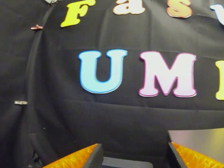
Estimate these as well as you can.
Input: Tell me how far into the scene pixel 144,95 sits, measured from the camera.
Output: 0.787 meters
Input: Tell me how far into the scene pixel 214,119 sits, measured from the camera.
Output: 0.639 meters
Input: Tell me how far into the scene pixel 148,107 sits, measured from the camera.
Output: 0.773 meters
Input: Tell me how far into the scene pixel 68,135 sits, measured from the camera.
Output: 0.905 meters
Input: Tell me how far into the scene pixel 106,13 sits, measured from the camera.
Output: 0.932 meters
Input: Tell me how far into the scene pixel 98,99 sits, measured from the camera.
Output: 0.863 meters
